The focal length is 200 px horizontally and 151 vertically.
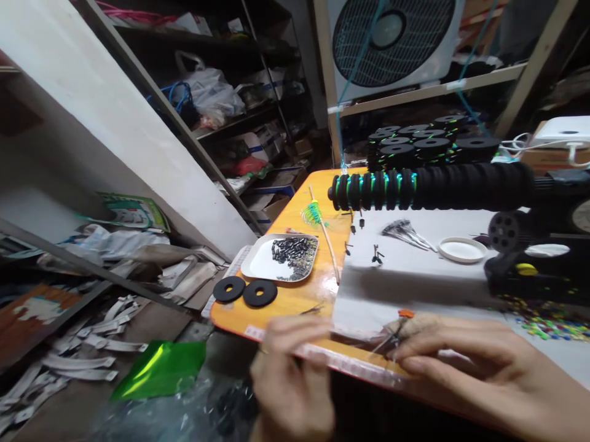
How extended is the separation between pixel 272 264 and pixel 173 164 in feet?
2.169

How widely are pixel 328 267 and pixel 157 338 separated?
827mm

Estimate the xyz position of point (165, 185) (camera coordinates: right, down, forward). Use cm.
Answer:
(-47.0, -17.0, 68.6)

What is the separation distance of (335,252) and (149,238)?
2.648ft

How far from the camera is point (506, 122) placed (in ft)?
1.743

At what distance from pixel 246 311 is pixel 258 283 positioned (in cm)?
5.5

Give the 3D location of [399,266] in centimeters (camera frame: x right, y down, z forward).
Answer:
(15.7, 9.0, 30.3)

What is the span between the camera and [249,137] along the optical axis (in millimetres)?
1246

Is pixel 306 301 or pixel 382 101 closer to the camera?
pixel 306 301

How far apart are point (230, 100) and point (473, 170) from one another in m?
1.093

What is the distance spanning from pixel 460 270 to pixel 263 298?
0.288 m

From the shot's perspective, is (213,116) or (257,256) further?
(213,116)

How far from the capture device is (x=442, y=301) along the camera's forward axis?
251mm

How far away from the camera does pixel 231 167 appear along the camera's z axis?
1.197 metres

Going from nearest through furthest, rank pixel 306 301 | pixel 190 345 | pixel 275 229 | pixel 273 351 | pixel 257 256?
pixel 273 351 → pixel 306 301 → pixel 257 256 → pixel 275 229 → pixel 190 345

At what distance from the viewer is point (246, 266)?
386mm

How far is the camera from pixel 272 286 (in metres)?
0.324

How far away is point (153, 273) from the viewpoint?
82.1 cm

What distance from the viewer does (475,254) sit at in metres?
0.294

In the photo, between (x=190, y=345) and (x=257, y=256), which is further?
(x=190, y=345)

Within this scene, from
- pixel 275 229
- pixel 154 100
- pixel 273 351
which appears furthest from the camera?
pixel 154 100

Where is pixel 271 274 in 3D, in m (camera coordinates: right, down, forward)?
(-0.044, 0.129, 0.355)

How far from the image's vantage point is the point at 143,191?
2.171 ft
